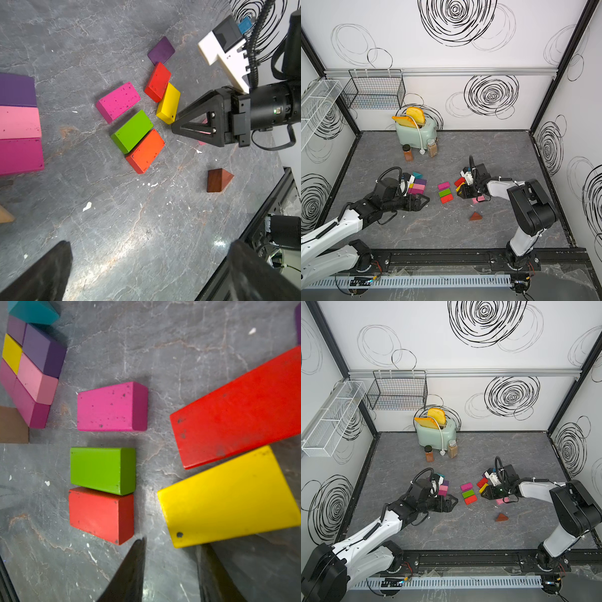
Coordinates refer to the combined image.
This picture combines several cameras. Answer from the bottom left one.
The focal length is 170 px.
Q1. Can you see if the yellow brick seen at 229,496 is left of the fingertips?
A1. no

